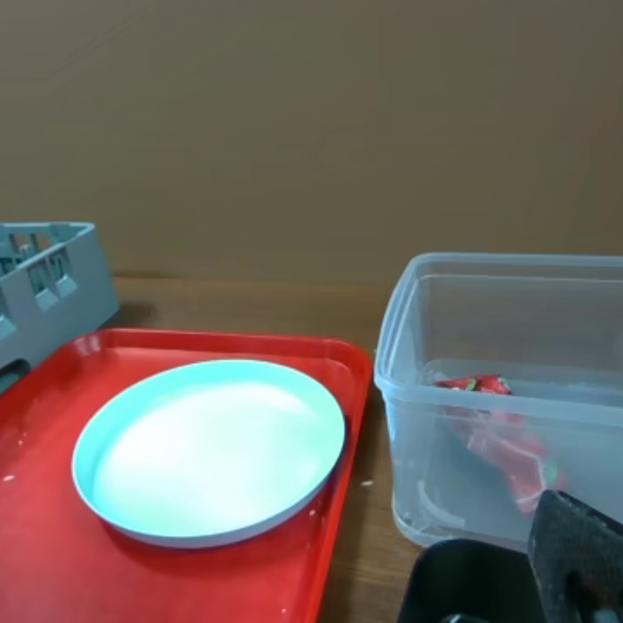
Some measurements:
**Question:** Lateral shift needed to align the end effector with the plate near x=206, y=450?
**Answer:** Looks like 1.6 inches left.

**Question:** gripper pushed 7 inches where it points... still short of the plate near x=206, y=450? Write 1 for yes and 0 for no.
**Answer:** 1

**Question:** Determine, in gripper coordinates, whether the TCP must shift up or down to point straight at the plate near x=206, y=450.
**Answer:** Shift down.

